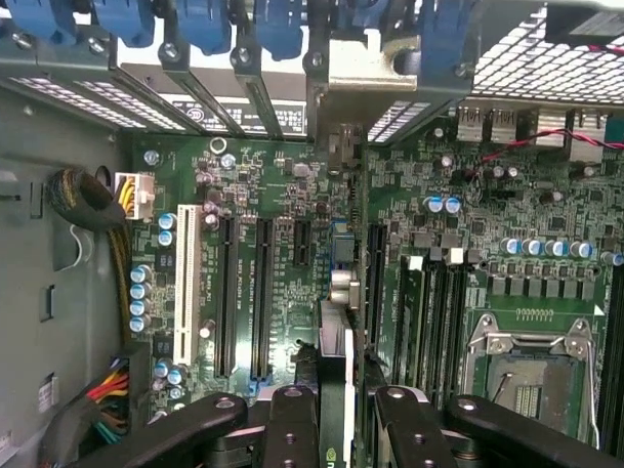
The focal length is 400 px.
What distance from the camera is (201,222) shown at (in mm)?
221

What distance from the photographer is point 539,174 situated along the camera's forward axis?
22.4cm

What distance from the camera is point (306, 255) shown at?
21.8cm

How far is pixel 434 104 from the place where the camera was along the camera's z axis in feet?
0.424

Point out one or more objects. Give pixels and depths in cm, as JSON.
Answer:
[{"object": "motherboard", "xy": [299, 190], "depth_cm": 22.4}, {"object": "gpu", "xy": [336, 344], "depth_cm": 13.5}, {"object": "CPU socket", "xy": [529, 370], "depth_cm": 23.0}]

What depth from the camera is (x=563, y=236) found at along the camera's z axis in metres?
0.227

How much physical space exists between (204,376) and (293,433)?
0.159 m

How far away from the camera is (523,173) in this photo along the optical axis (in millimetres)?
224

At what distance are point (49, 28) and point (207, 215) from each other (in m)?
0.125

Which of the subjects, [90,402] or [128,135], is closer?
[90,402]

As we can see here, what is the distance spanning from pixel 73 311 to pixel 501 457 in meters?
0.181

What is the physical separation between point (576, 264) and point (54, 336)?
0.885 feet

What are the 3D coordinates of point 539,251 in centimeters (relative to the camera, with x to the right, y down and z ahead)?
(12.8, 1.0, 22.4)

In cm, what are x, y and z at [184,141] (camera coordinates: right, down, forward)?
(-7.0, -5.1, 22.2)

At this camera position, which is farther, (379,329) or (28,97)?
(379,329)

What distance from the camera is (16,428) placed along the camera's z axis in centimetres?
15.4

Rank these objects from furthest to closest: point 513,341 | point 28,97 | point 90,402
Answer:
point 513,341 > point 90,402 > point 28,97

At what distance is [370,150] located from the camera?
0.225m
